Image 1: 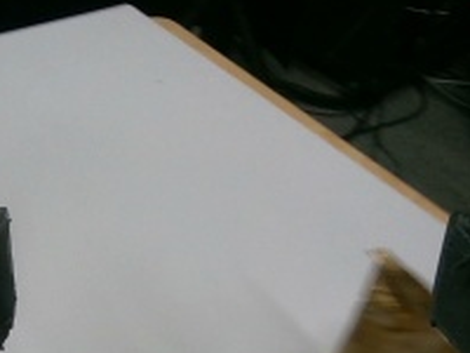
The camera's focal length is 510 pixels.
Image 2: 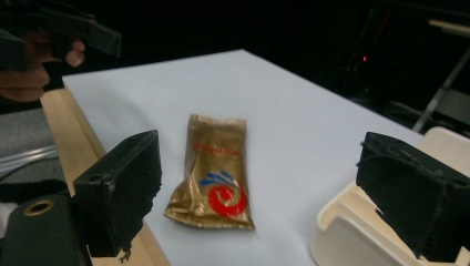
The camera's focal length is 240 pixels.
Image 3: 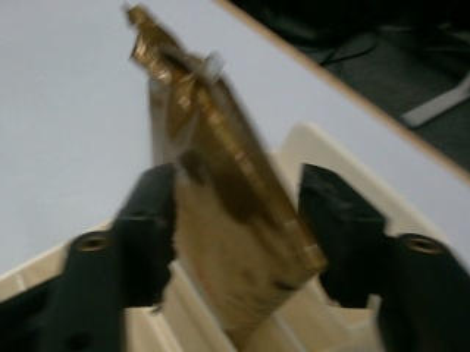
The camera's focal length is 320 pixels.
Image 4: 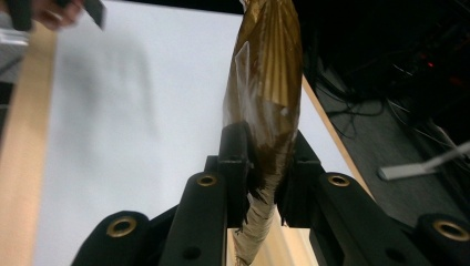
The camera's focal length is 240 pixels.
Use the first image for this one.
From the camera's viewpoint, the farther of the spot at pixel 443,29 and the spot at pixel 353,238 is the spot at pixel 443,29.
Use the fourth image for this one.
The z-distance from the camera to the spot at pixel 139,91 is 431 mm.
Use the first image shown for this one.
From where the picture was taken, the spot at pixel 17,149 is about 451 mm away.
